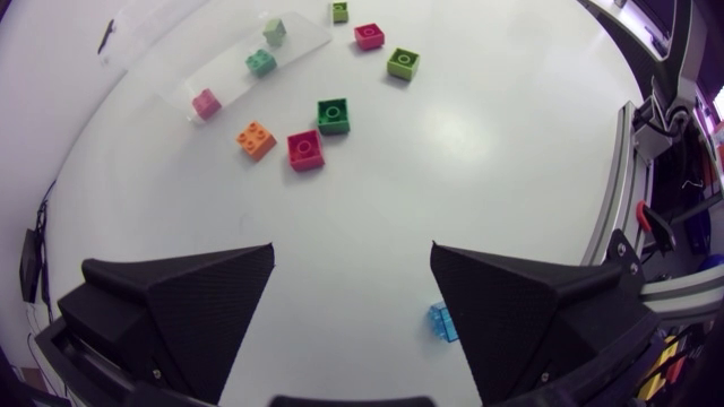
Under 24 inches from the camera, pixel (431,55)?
Yep.
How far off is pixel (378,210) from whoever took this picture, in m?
Pixel (378,210) sits about 0.239 metres away.
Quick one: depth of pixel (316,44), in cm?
I'd estimate 31.7 centimetres.
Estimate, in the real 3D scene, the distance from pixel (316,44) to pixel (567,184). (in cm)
Roughly 37.4 centimetres in a straight line.
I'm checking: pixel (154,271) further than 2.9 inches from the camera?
Nope.
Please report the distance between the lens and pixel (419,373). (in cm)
It's roughly 18.2 centimetres from the lens.
